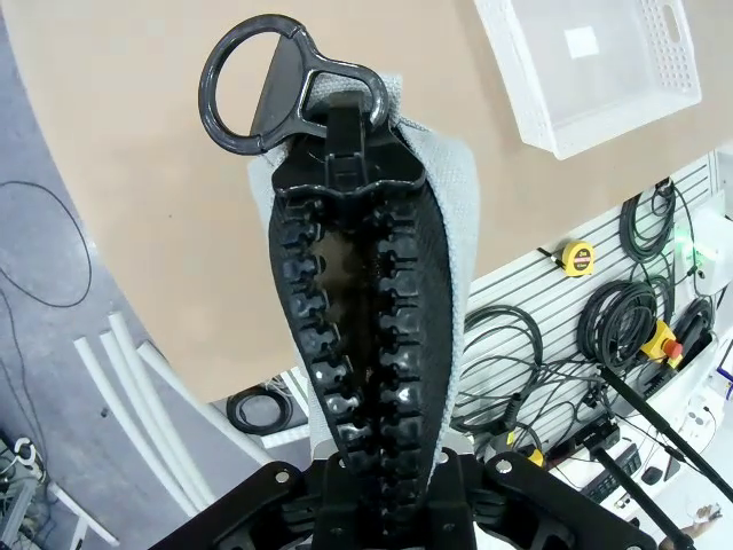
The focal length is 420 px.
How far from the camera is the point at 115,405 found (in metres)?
1.36

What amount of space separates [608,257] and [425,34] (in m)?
0.56

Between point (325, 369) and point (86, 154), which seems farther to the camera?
point (86, 154)

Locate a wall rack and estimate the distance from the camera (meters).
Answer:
(531, 282), 0.666 meters

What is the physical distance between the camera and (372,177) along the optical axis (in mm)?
94

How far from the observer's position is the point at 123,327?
4.165 feet

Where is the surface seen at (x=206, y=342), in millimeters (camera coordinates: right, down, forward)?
(-175, 69, 431)

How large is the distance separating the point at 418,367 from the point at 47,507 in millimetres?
2507

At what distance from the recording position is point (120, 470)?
1.49 meters

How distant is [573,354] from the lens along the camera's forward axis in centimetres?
75.5

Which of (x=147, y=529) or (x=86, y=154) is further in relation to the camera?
(x=147, y=529)

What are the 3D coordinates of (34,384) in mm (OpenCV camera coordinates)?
(-1360, 431, 1272)

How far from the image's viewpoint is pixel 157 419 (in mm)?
1418

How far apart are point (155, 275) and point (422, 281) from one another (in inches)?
14.91

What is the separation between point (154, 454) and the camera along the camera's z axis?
1474mm

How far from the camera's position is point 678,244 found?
718 mm

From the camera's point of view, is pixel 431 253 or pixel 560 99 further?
pixel 560 99

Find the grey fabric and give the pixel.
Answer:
(449, 219)

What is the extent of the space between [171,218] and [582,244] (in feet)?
1.96
